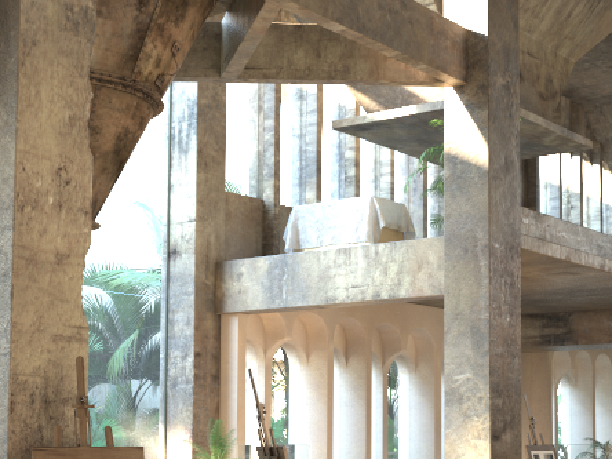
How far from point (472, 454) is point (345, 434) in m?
5.61

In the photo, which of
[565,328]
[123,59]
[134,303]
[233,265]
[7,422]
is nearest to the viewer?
[7,422]

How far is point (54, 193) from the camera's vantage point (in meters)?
8.15

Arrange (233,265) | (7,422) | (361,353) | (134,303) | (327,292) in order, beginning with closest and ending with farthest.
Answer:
(7,422) → (327,292) → (233,265) → (361,353) → (134,303)

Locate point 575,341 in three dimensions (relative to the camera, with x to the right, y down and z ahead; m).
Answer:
(4.68, 1.93, 20.69)

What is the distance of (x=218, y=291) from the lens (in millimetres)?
16702

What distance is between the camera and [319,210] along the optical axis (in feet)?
54.5

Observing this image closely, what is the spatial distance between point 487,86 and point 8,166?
23.8ft

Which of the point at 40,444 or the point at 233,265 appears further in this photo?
the point at 233,265

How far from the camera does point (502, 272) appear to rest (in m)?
13.8

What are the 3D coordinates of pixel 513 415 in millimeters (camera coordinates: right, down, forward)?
(2379, 2132, 13663)

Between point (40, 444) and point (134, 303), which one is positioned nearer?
point (40, 444)

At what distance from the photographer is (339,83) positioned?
1421 centimetres

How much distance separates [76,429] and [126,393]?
50.5 metres

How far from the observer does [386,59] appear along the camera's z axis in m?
14.1

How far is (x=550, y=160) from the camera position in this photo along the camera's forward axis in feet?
82.1

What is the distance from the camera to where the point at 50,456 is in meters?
7.48

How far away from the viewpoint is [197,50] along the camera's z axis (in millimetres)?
14205

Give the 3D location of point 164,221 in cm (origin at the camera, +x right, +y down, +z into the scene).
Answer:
(-591, -29, 5217)

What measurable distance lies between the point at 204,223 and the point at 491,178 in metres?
4.59

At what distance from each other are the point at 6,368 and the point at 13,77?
6.11ft

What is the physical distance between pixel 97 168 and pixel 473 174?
4.42 m
